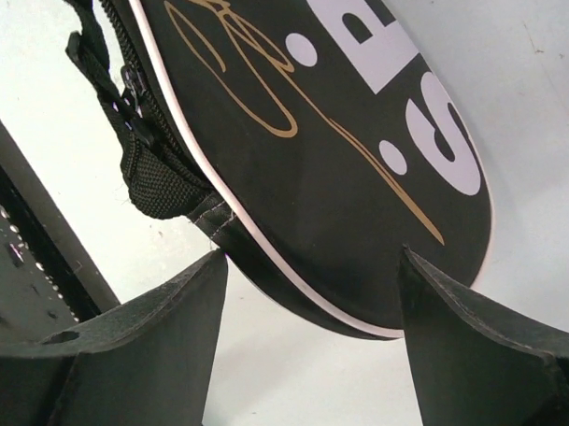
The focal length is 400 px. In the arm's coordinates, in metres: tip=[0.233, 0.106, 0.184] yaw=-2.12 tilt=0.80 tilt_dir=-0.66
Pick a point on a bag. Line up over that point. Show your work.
Bag: at (283, 115)
Spot straight below the gripper: (311, 258)
Gap right in the image: about -0.009 m
Gap up in the image: about 0.055 m
Image right, in the arm's axes = (cos(yaw), sin(yaw)) = (cos(-2.12), sin(-2.12)) = (-0.522, -0.853)
Image up, in the arm's axes = (-sin(yaw), cos(yaw)) = (0.853, -0.522)
Move = gap right * image right + gap up * image up = -0.009 * (-0.522, -0.853) + 0.055 * (0.853, -0.522) = (0.052, -0.021) m
Goal = tip + move = (0.233, 0.106) + (0.052, -0.021) = (0.285, 0.085) m
Length of the move = sqrt(0.052^2 + (-0.021)^2) = 0.056 m
Lined up already (within 0.02 m)? 0.056 >= 0.02, so no
